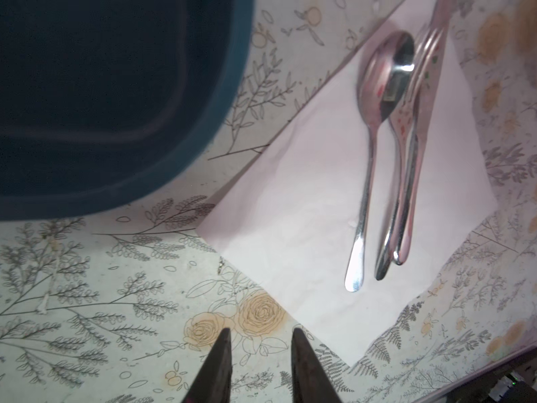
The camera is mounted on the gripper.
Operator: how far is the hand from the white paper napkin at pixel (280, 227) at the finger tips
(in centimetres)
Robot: Distance is 6.8 cm.
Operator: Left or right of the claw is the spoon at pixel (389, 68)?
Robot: I'm going with right.
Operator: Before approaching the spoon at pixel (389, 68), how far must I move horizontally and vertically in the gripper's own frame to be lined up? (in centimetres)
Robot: It's 7.4 cm to the right and 9.8 cm up in the gripper's frame.
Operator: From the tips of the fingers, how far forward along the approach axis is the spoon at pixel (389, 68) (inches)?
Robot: Approximately 3.4 in.
